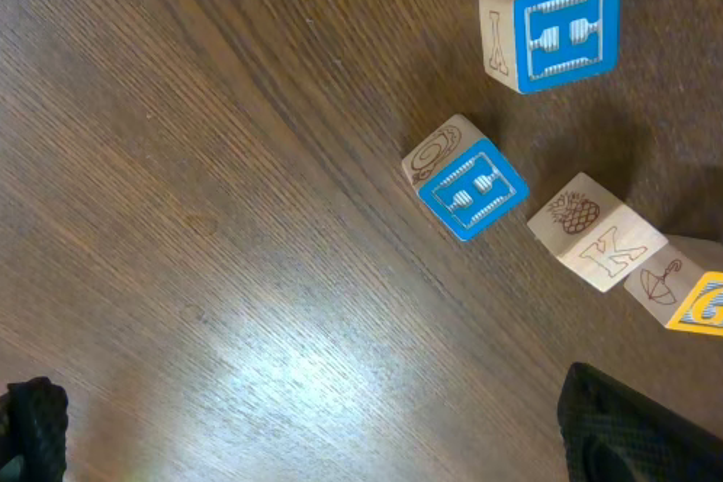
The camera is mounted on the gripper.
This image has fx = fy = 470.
In this picture, how far from the camera is the plain wooden block at pixel (x=590, y=228)?
1. 6.9 in
2. 3.9 in
3. 1.3 in
4. 2.2 in
1.
To grasp the plain wooden block at pixel (x=590, y=228), what opening width is needed?
1. 0.9 in
2. 1.6 in
2.
How far is the plain wooden block at pixel (x=590, y=228) to the cube at pixel (x=696, y=285)?
1. 1.0 in
2. 4.6 in
3. 2.2 in
3.
